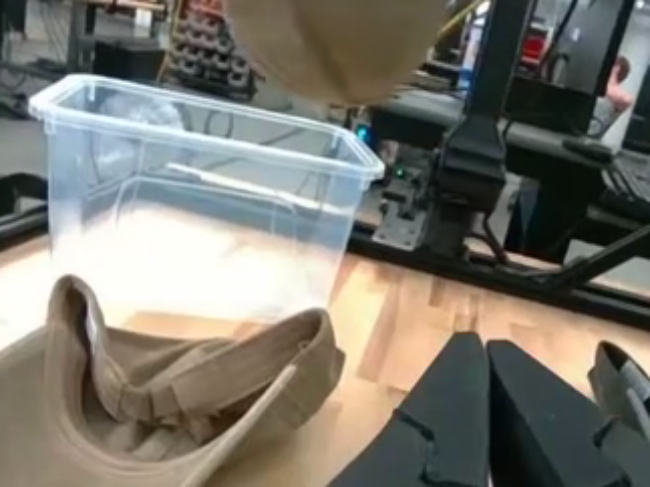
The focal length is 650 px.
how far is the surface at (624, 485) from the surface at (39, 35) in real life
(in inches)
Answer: It's about 204.8 in.
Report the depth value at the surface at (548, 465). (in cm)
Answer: The surface at (548, 465) sits about 6.6 cm away.
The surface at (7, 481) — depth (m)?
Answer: Somewhere near 0.306 m.
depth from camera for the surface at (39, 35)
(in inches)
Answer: Around 184.8 in.
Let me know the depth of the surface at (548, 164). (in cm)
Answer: Estimated at 112.6 cm.
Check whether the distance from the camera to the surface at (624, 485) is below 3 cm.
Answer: no
